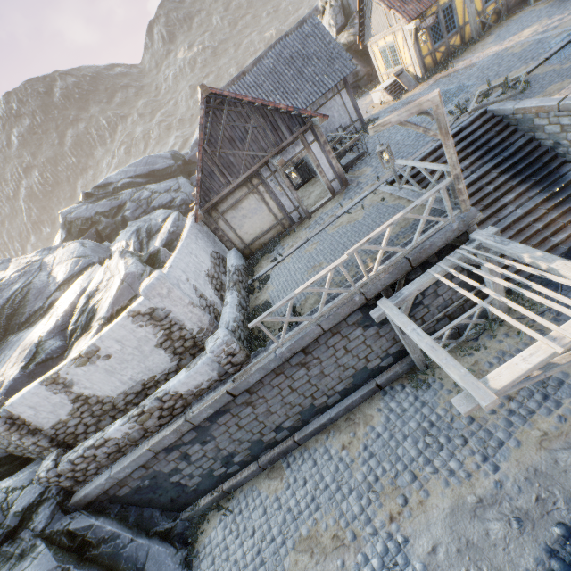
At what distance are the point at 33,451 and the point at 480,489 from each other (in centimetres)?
1266

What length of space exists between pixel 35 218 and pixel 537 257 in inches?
3855

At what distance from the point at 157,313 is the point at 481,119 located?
12.8 meters

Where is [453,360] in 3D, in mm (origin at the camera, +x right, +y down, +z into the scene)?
(3065, 1374, 5203)

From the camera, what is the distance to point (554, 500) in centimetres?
546

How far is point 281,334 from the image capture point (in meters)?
8.05

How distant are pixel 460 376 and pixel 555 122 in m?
9.16

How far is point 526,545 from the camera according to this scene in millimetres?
5289

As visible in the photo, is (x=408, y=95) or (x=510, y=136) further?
(x=408, y=95)

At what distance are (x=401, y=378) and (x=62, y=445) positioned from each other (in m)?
10.6

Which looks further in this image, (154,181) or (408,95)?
(154,181)

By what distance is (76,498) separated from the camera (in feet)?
27.5

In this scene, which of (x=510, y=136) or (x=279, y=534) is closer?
(x=279, y=534)

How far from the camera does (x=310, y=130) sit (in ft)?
36.3

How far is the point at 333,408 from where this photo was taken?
8.96m

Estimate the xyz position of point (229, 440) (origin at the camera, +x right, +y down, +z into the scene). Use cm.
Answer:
(-172, 477, 879)

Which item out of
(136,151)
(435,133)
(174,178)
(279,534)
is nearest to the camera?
(435,133)

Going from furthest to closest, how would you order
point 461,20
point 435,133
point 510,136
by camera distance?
point 461,20, point 510,136, point 435,133

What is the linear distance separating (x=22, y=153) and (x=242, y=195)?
102 metres

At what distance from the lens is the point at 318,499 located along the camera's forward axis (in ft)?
25.6

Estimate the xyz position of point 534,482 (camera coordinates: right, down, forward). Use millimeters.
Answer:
(5039, 3976, 5770)

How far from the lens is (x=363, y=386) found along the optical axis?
349 inches

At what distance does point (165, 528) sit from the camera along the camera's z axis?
9008mm
